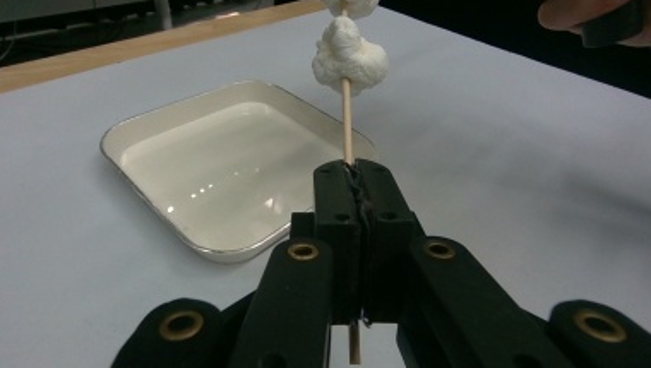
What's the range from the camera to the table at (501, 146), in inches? Roughly 12.8 inches
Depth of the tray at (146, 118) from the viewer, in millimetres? Roughly 270 millimetres
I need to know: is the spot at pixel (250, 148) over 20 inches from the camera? No
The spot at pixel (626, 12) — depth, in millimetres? Roughly 177 millimetres
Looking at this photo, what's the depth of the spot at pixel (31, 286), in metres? Roughly 0.182 metres
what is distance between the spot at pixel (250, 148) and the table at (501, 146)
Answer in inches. Roughly 8.4 inches
